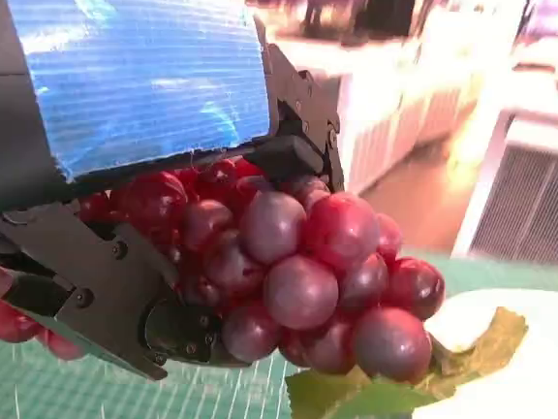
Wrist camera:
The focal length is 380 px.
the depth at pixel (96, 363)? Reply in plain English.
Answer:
Roughly 0.25 meters from the viewpoint.
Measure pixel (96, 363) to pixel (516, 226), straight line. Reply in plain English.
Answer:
That's roughly 1.54 meters.
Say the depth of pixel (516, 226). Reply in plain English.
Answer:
Somewhere near 1.41 meters.
